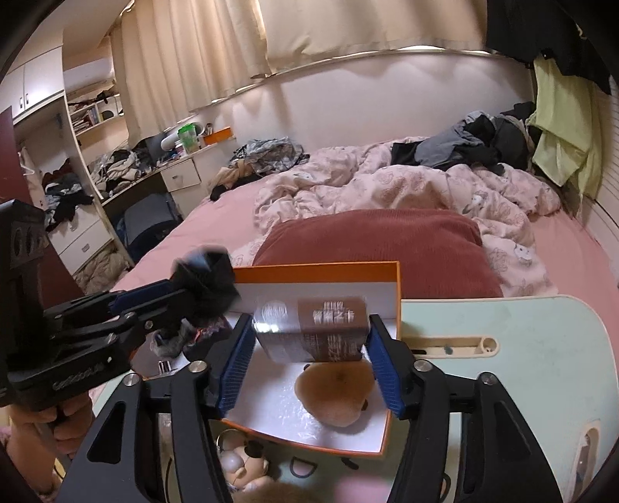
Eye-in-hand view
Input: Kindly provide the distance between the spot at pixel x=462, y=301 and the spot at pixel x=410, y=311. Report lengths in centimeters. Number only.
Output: 5.1
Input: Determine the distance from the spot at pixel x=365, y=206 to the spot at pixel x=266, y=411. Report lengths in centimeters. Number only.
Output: 41.7
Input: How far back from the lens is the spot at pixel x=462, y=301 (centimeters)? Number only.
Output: 17.7
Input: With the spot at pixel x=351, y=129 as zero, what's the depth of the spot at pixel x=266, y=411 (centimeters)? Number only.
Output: -92.2
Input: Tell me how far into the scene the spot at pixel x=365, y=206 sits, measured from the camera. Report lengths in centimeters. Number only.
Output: 46.7
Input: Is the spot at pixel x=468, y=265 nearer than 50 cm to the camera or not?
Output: yep
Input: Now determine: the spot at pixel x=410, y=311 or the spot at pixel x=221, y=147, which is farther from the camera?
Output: spot at pixel x=221, y=147
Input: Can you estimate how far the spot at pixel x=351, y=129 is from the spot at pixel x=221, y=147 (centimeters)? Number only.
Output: 75.9
